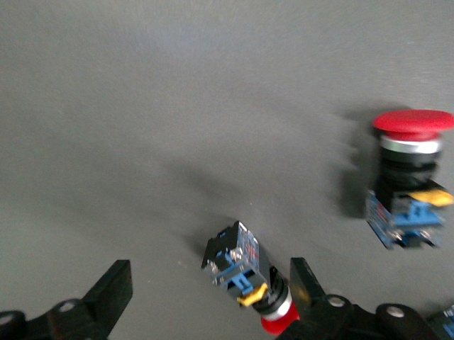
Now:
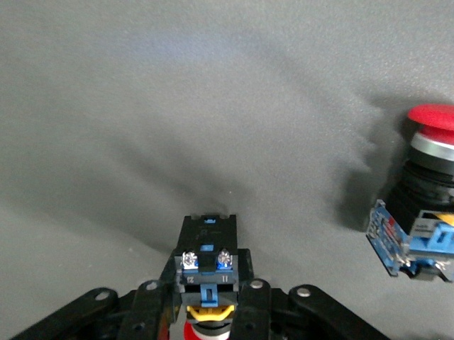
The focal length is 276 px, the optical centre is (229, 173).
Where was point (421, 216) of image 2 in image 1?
[396, 197]
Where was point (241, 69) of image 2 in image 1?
[243, 110]
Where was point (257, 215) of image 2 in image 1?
[275, 218]
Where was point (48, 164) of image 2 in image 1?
[109, 204]
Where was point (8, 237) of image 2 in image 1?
[83, 266]
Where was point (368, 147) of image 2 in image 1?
[352, 151]
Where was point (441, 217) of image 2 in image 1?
[412, 195]
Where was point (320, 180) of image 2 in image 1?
[319, 182]
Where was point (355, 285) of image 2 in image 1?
[369, 265]
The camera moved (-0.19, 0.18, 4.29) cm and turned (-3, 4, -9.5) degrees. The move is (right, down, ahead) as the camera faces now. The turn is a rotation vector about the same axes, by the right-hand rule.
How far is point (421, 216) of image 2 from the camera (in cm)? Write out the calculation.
Match in image 1: (396, 197)
Lens distortion: small
Corrected for the turn = (396, 197) rotated by (3, -4, 9.5) degrees = (365, 206)
Parallax in x = 365 − 421 = -56 px
Pixels from centre = 365 − 229 = 136 px
Depth = (focal length × move right − pixels from centre × move ahead) ÷ parallax = (276 × (-0.19) − 136 × 4.29) ÷ (-56) = (-52.44 − 583.44) ÷ (-56) = -635.88 ÷ (-56) = 11.4 cm
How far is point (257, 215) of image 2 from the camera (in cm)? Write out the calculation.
Match in image 1: (275, 218)
Lens distortion: small
Corrected for the turn = (275, 218) rotated by (3, -4, 9.5) degrees = (248, 208)
Parallax in x = 248 − 257 = -9 px, too small to triangulate
Depth by eye ≈ 16.3 cm
